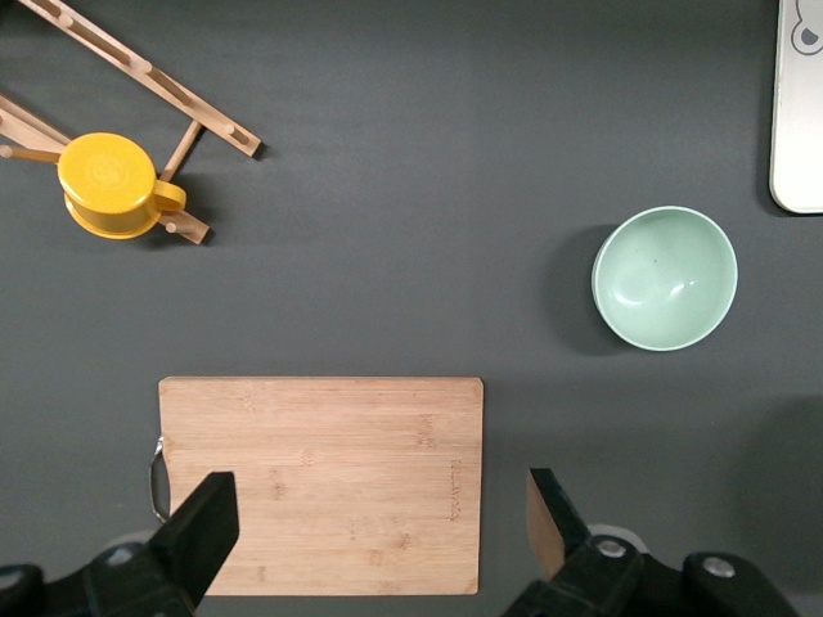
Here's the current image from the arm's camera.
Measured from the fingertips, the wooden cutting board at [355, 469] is 14.7 inches away.
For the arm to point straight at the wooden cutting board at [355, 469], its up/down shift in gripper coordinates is 5.2 inches down.
